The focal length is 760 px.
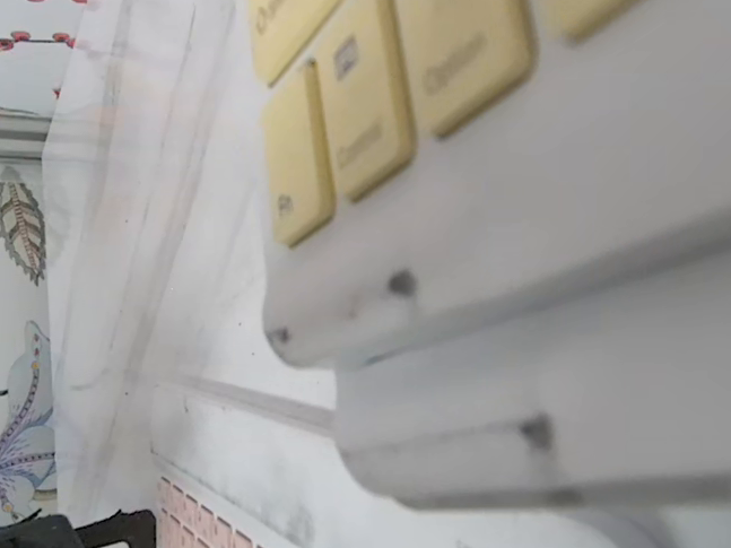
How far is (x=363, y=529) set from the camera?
0.557 feet

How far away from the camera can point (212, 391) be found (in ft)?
0.856

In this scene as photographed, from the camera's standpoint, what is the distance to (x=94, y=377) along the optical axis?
0.434 metres

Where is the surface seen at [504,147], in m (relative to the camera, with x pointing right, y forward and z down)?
(0.011, 0.065, -0.010)

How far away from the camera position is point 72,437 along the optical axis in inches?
19.73

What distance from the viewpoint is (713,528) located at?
0.331 ft

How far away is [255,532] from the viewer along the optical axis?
0.726 ft

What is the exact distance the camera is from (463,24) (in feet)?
0.222

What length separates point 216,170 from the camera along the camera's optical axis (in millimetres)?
258

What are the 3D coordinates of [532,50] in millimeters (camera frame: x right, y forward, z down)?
(13, 62, -17)

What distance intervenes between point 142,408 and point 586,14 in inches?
12.45

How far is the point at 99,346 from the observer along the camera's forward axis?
0.426 meters

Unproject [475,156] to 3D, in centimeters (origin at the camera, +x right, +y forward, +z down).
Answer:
(0.9, 6.8, -1.0)
